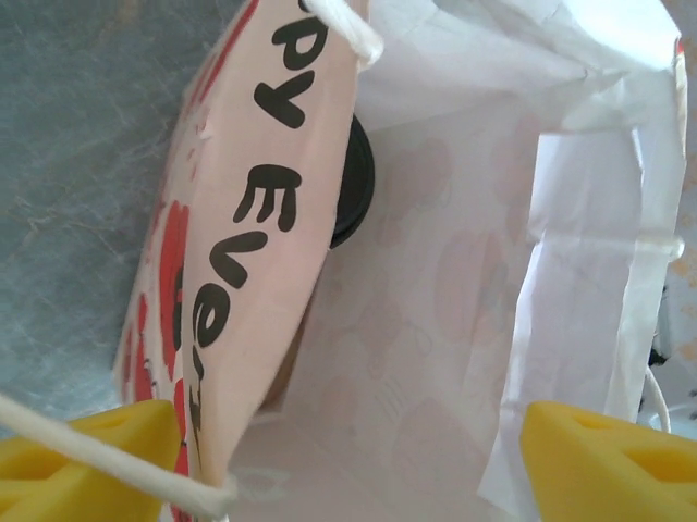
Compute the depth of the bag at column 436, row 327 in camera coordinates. Roughly 20.6 cm
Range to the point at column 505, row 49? Roughly 14.5 cm
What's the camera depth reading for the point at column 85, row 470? Roughly 6.3 cm
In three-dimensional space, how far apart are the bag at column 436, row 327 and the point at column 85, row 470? Roughly 16.5 cm
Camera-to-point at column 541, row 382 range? Roughly 15.6 cm
